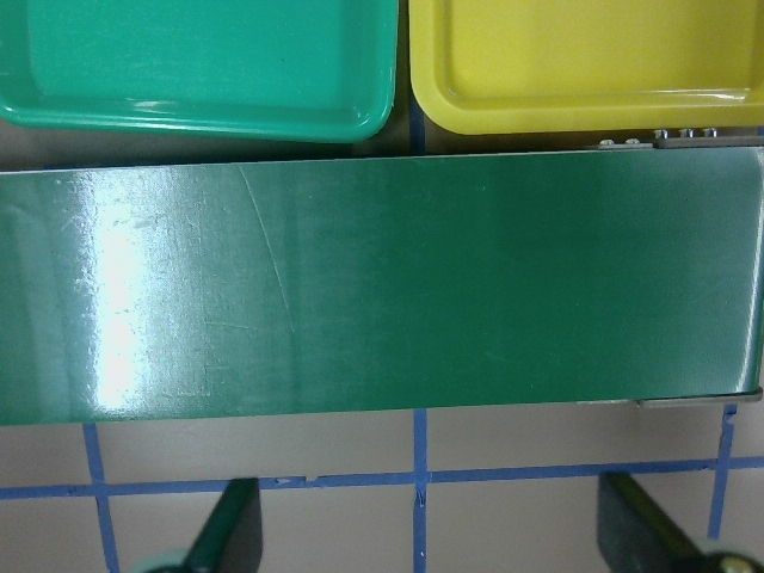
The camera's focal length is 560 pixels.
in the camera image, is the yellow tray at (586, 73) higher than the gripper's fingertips yes
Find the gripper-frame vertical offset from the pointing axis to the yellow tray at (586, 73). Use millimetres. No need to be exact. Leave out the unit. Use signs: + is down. -173
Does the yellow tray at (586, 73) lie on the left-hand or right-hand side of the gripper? right
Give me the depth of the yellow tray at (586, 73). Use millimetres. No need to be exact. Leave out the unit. 360
